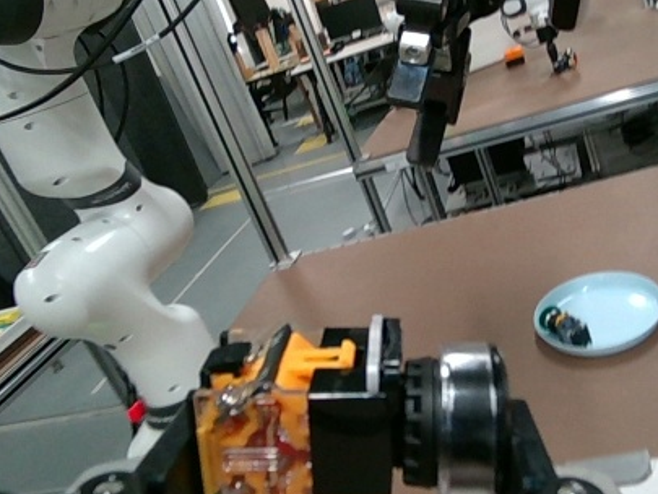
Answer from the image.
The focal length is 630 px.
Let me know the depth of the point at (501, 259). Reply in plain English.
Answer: The point at (501, 259) lies at roughly 115.4 centimeters from the camera.
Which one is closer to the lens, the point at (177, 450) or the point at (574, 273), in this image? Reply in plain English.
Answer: The point at (177, 450) and the point at (574, 273) differ in depth, and the closer of them is the point at (177, 450).
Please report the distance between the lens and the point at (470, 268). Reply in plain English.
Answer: The depth at the point at (470, 268) is 116.8 centimeters.
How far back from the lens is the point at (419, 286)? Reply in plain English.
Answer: The camera is separated from the point at (419, 286) by 118.0 centimeters.
